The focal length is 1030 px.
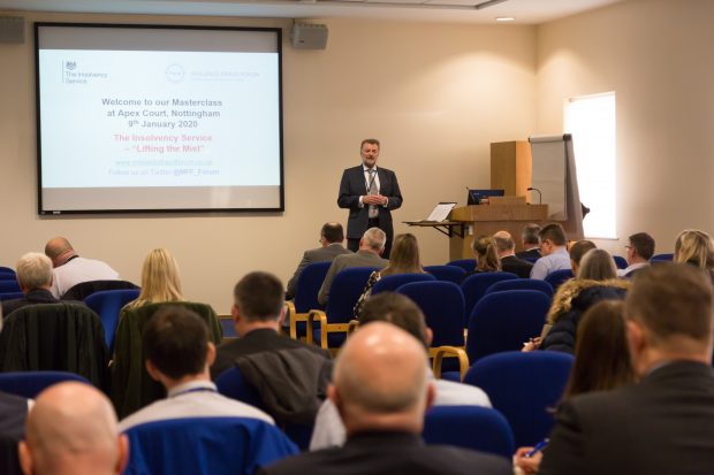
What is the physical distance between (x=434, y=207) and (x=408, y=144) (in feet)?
2.79

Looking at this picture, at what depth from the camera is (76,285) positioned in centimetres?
638

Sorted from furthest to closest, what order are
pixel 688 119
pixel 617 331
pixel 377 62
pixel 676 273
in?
pixel 377 62, pixel 688 119, pixel 617 331, pixel 676 273

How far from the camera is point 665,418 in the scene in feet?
6.70

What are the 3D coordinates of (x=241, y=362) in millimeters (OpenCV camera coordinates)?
(-372, 404, 3299)

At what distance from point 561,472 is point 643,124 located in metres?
9.16

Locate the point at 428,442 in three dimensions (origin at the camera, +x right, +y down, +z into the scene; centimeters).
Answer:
(18, 51, 257)

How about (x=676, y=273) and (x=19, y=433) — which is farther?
(x=19, y=433)

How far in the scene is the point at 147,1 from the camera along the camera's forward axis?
10633 millimetres

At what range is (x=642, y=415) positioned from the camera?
2.04m

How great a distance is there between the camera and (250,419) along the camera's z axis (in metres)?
2.68

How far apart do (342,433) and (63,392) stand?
99cm

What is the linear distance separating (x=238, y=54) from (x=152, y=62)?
974mm

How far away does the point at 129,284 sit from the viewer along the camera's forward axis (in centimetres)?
650

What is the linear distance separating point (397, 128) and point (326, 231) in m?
3.97

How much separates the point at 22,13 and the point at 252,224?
11.2 feet

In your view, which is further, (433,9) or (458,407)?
(433,9)

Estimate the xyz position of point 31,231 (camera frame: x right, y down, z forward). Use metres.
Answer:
(-3.59, -0.06, 11.33)

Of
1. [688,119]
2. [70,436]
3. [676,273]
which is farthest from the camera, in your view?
[688,119]

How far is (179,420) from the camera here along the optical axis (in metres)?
2.63

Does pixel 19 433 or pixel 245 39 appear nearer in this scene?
pixel 19 433

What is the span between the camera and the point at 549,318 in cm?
454

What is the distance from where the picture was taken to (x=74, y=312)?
494cm
